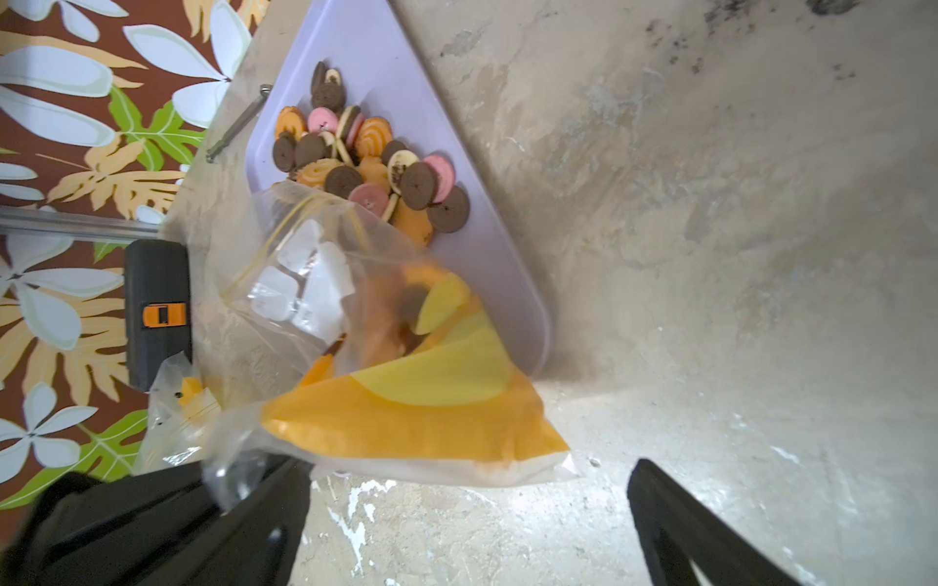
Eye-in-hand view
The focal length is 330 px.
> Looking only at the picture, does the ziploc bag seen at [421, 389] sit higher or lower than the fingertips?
higher
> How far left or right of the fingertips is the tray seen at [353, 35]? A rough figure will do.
106 millimetres left
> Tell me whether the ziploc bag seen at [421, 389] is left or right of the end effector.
left
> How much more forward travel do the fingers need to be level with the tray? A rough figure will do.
298 millimetres
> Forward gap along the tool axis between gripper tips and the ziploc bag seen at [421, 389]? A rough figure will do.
42 millimetres
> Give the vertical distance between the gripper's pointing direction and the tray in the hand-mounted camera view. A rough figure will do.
149 millimetres up
